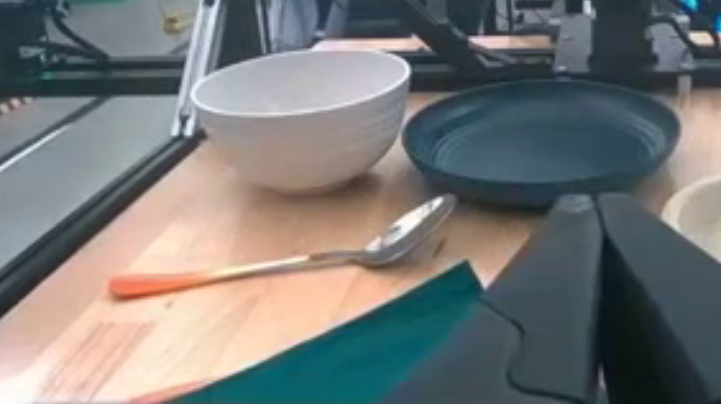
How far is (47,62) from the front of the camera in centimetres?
90.8

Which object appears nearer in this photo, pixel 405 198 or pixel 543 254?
pixel 543 254

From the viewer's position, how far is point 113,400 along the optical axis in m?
0.410

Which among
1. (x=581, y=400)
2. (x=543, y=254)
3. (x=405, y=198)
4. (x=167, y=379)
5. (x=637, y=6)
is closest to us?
(x=581, y=400)

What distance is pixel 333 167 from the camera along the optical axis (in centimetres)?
55.7

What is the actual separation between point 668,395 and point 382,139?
19.43 inches

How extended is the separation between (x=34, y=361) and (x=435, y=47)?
43.0 centimetres

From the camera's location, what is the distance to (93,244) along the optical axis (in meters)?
0.563

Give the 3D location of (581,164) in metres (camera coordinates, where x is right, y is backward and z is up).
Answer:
(0.153, -0.564, 0.025)

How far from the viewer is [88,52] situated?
911 millimetres

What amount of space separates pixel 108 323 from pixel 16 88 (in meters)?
0.516

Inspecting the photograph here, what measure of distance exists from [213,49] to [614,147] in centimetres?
37.6

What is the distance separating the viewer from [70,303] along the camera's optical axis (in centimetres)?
49.8

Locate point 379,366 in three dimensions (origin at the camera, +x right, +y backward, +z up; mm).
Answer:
(11, -394, -74)

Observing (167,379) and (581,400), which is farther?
(167,379)

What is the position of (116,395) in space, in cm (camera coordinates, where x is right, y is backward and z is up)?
(-10.6, -41.4, -8.5)

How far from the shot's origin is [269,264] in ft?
1.649

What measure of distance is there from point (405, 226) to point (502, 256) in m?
0.058

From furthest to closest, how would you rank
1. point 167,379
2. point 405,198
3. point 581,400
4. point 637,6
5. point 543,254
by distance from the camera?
point 637,6 → point 405,198 → point 167,379 → point 543,254 → point 581,400

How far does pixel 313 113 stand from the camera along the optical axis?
52.4 centimetres

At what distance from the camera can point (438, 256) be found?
1.609 ft

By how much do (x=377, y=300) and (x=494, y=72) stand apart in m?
0.346

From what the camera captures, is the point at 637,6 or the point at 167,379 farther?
the point at 637,6
